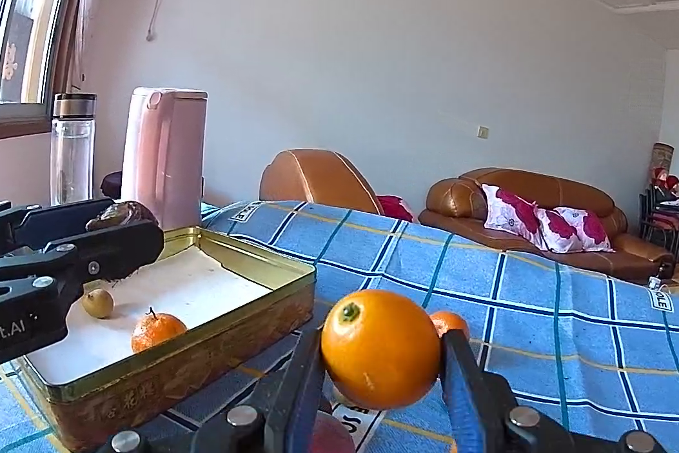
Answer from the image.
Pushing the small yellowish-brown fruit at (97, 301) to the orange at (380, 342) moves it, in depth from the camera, closer
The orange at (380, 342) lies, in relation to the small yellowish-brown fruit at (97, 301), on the right side of it in the image.
